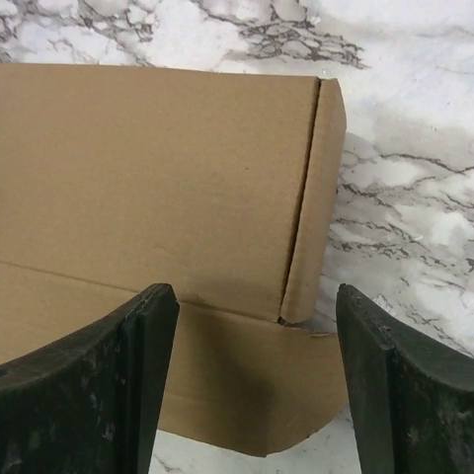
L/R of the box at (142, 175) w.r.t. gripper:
left
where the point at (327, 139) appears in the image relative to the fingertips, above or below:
above
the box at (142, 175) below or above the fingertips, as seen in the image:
above
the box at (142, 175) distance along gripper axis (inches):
1.9
